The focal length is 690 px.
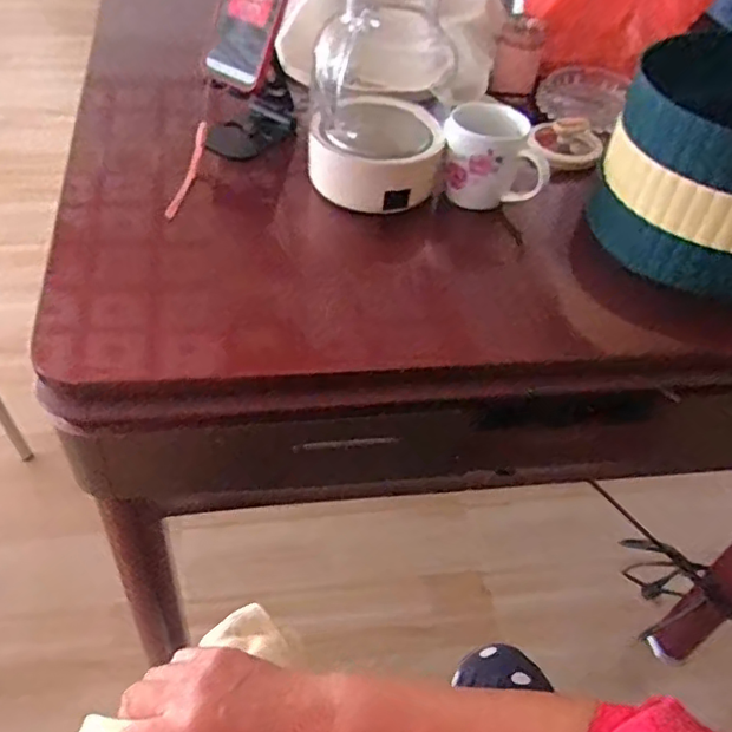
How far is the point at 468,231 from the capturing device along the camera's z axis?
78.0cm

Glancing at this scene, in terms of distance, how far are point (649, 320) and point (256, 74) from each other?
1.546 ft

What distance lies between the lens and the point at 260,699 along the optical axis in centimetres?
37.4

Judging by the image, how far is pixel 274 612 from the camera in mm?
1273

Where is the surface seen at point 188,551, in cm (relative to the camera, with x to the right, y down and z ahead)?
(-33.6, 35.2, 124.9)

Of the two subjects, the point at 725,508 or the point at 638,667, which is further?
the point at 725,508

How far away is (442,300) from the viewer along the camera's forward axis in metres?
0.83

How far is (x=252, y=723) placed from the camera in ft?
1.18

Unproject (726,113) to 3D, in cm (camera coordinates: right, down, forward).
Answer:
(36.7, -25.0, 77.1)

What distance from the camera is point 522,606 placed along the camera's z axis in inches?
50.04

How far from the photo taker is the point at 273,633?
0.47m

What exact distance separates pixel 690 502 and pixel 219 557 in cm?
97.9

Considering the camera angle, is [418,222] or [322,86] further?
[418,222]

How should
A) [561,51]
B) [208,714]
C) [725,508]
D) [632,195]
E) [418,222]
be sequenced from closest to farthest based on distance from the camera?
[208,714] < [632,195] < [418,222] < [561,51] < [725,508]

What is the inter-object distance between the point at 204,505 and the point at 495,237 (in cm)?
41.8

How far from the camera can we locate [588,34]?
0.98 m

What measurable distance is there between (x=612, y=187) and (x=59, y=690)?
110.0 cm

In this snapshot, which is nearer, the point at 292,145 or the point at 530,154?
the point at 530,154

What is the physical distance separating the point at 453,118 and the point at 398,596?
0.90 meters

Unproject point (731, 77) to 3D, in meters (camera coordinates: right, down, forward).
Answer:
(0.350, -0.270, 0.732)

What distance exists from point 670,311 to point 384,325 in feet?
1.02

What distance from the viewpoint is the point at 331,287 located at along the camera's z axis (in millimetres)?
829

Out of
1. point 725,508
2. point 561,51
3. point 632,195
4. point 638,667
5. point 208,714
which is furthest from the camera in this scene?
point 725,508
